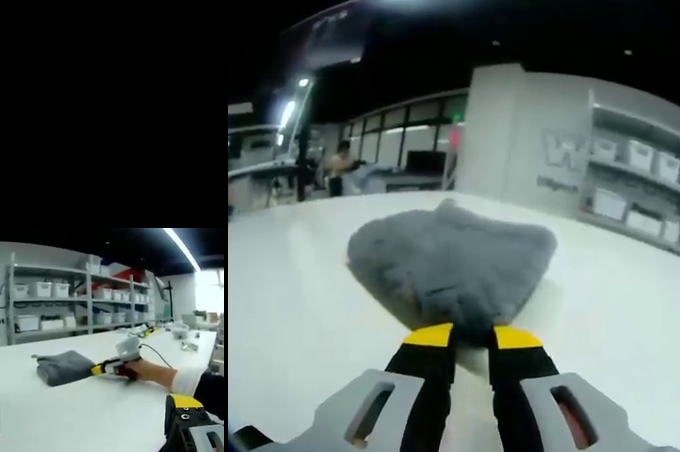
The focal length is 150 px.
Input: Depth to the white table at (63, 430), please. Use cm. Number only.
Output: 25.5
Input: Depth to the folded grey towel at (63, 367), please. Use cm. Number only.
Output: 48.6
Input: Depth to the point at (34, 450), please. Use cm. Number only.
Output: 18.3
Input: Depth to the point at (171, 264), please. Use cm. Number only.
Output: 483.0
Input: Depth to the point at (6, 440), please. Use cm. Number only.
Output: 18.4
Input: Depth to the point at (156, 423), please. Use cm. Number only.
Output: 28.4
